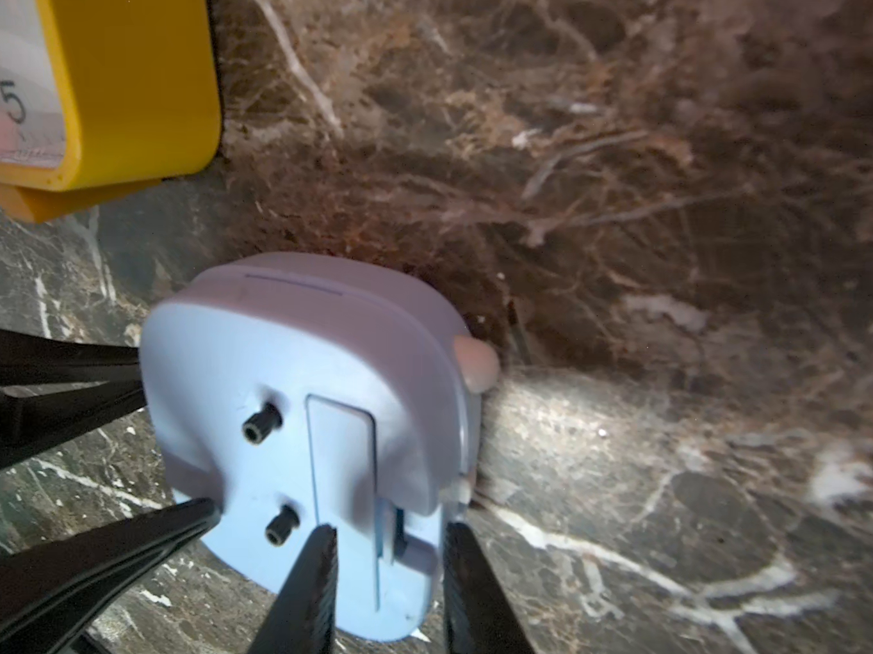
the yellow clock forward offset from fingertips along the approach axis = 6.8 cm
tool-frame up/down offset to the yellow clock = up: 9.5 cm
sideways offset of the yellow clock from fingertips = left: 10.4 cm
